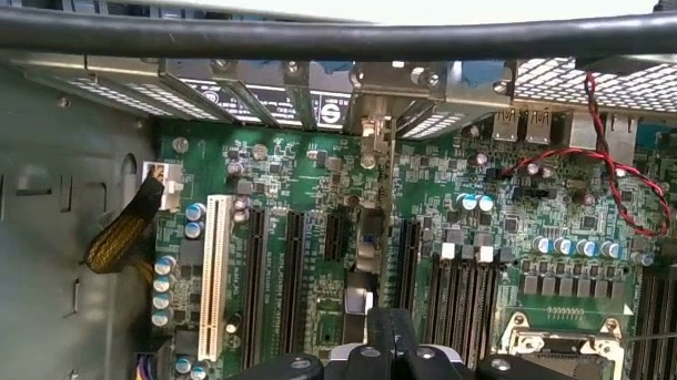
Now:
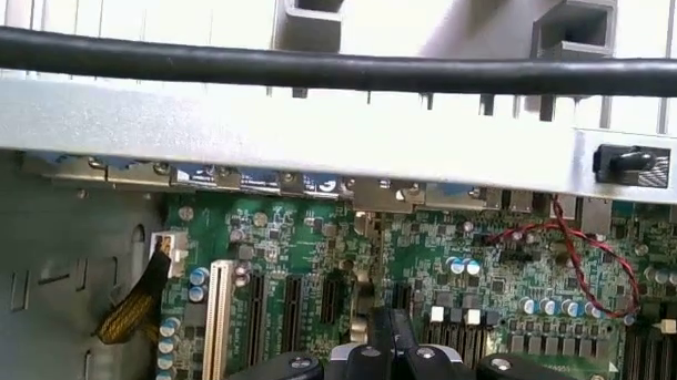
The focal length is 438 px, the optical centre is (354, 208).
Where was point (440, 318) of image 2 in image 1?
[450, 256]
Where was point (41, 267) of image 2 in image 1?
[18, 175]
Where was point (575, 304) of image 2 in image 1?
[591, 243]
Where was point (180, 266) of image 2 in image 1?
[175, 200]
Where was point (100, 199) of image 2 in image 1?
[85, 114]
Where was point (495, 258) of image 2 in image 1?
[508, 195]
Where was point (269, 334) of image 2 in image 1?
[270, 273]
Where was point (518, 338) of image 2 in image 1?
[532, 278]
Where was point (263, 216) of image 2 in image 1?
[263, 148]
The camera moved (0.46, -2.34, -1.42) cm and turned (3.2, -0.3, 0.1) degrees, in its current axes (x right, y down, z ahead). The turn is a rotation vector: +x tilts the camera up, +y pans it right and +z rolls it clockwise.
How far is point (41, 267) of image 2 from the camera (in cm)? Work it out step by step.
Same point in image 1: (18, 175)
Lens distortion: small
With the camera's turn undone = (18, 175) rotated by (-3.2, 0.3, -0.1) degrees = (22, 200)
Disparity in y = 200 - 267 = -67 px
Pixels from centre = 200 - 208 = -8 px
Depth = (focal length * move down - pixels from centre * move ahead) / disparity = (438 * (-2.34) - (-8) * (-1.42)) / (-67) = (-1024.92 - 11.36) / (-67) = -1036.28 / (-67) = 15.5 cm
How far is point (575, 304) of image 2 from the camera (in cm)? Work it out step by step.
Same point in image 1: (591, 243)
Lens distortion: small
With the camera's turn undone = (591, 243) rotated by (-3.2, 0.3, -0.1) degrees = (596, 267)
Disparity in y = 267 - 304 = -37 px
Pixels from centre = 267 - 208 = 59 px
Depth = (focal length * move down - pixels from centre * move ahead) / disparity = (438 * (-2.34) - 59 * (-1.42)) / (-37) = (-1024.92 - (-83.78)) / (-37) = -941.14 / (-37) = 25.4 cm
